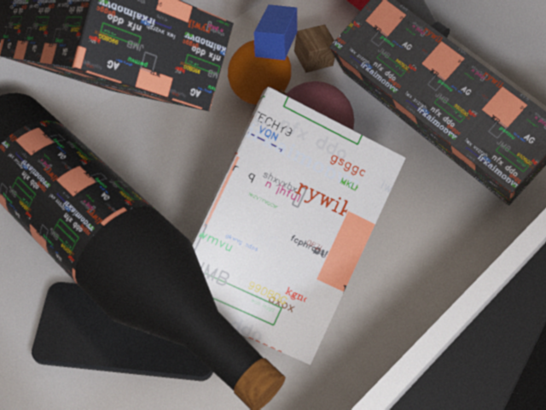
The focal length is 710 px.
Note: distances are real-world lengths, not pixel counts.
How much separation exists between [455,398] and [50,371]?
0.320 m

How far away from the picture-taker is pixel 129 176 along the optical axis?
646mm

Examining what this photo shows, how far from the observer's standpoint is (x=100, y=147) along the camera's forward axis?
0.660m

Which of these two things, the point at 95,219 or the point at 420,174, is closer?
the point at 95,219

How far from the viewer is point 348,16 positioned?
772mm

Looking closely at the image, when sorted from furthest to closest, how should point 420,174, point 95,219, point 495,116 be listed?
point 420,174, point 495,116, point 95,219

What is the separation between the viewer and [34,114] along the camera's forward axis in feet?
1.767

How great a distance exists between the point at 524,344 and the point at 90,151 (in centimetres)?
38.7

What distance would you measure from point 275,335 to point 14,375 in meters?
0.203

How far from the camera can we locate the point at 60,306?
0.569 metres

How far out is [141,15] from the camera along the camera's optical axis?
440 mm

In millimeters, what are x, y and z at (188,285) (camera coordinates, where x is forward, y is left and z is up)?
(468, 55, -53)

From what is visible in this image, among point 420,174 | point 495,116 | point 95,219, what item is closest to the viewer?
point 95,219

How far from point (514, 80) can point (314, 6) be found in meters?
0.228

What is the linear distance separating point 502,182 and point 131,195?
0.310 m

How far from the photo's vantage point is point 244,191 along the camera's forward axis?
53.8 cm

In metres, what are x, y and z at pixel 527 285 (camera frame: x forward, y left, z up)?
(0.625, -0.225, -0.071)

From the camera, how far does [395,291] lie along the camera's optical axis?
608mm

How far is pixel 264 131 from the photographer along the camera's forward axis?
540 mm

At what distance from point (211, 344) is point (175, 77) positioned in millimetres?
174

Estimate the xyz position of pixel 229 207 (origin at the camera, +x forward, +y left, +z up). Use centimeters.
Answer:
(53.7, 3.3, -0.2)

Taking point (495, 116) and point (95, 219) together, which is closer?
point (95, 219)
